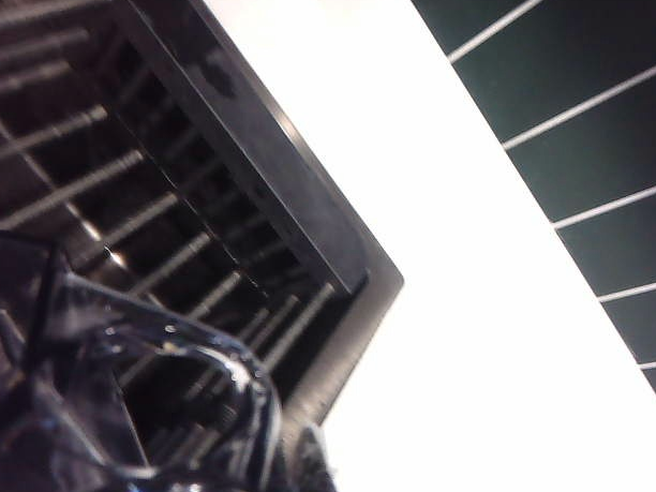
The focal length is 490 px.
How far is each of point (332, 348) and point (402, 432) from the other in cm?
7.0

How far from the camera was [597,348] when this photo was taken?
1.362 feet

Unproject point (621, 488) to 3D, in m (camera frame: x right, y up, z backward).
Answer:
(0.272, -0.225, -0.448)

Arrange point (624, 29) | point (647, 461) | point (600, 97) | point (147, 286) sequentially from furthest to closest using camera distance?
point (647, 461), point (600, 97), point (624, 29), point (147, 286)

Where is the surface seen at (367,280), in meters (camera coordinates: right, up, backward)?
(0.024, -0.021, -0.292)

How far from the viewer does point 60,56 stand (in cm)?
26.8

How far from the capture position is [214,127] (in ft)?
0.841

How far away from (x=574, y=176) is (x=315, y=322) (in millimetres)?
228

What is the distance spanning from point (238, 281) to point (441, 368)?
145 millimetres

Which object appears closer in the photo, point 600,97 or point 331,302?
point 331,302

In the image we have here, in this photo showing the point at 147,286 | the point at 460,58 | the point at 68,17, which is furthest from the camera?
the point at 460,58

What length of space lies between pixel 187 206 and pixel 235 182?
0.159ft

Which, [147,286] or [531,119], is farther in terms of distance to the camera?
[531,119]

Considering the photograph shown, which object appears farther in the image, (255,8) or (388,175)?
(388,175)

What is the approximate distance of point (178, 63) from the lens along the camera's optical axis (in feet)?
0.810

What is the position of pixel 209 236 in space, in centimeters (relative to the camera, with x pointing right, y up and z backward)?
(-7.5, 0.6, -30.8)

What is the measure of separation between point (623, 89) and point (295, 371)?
27.3 centimetres

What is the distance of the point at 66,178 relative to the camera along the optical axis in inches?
10.72

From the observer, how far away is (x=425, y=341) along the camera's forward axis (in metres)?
0.321

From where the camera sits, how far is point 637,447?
453mm

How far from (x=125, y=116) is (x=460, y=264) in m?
0.261

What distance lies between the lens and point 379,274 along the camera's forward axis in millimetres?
302

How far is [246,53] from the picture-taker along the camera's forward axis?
29.4cm
